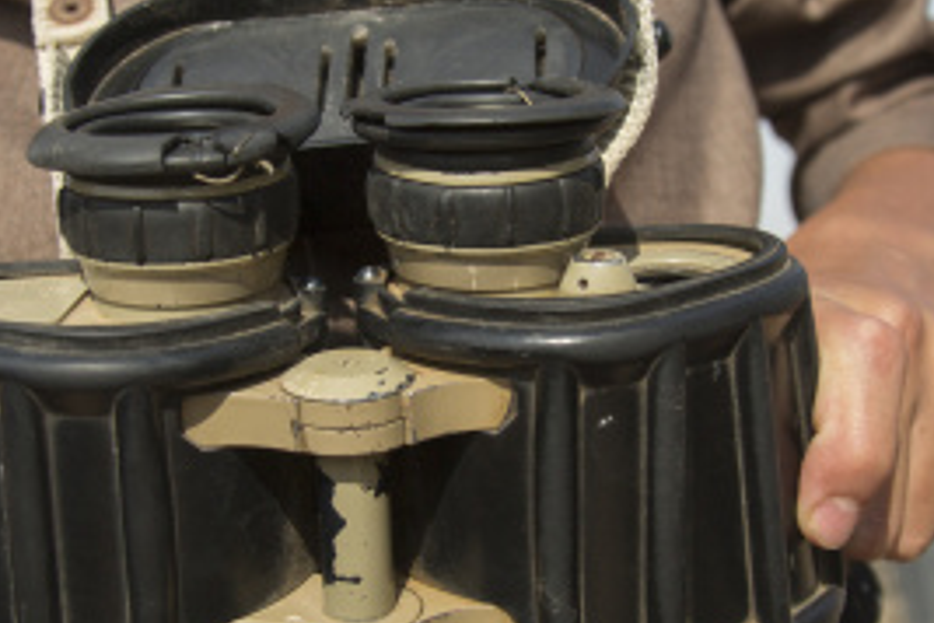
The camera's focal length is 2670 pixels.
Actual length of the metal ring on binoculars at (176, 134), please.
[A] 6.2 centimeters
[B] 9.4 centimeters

A

